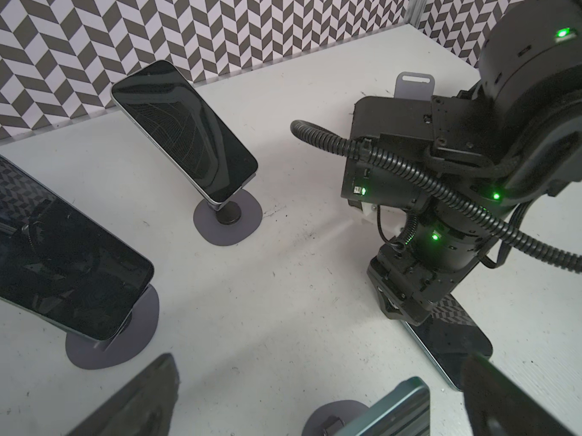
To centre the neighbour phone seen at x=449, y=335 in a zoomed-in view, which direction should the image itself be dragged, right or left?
left
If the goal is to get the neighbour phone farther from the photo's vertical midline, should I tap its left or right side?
left
